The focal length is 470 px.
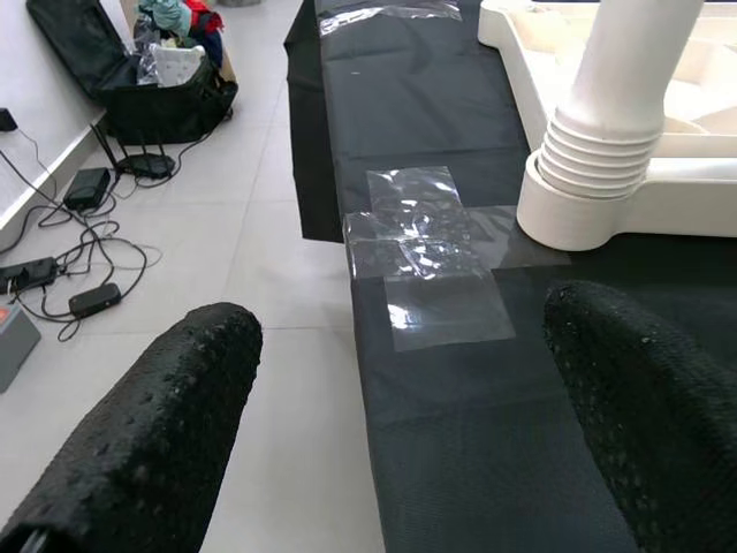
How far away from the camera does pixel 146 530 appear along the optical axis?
58mm

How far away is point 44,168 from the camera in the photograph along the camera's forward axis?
137.3cm

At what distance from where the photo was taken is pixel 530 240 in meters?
0.29

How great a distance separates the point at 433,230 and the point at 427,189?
4.5 cm

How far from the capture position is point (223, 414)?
81 millimetres

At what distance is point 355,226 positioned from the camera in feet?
0.99

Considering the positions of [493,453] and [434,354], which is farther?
[434,354]

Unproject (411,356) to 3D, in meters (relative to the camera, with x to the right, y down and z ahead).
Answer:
(0.019, 0.042, 0.232)

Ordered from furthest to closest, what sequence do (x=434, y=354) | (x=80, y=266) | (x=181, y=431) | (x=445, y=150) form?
(x=80, y=266) → (x=445, y=150) → (x=434, y=354) → (x=181, y=431)

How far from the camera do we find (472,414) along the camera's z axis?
0.21 metres

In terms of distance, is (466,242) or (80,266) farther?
(80,266)

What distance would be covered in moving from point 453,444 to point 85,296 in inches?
45.45

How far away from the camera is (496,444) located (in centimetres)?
20.0

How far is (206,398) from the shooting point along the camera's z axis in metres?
0.07

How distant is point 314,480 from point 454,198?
66.7cm

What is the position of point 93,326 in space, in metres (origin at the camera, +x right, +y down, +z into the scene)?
(-0.645, 0.127, 1.062)

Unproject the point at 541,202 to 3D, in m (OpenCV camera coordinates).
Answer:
(0.095, -0.039, 0.263)

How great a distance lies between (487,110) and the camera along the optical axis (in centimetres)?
40.5

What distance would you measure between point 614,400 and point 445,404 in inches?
5.58

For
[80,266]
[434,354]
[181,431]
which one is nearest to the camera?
[181,431]

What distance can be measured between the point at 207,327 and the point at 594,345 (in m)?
0.07

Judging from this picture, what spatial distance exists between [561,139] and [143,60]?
1.80 metres
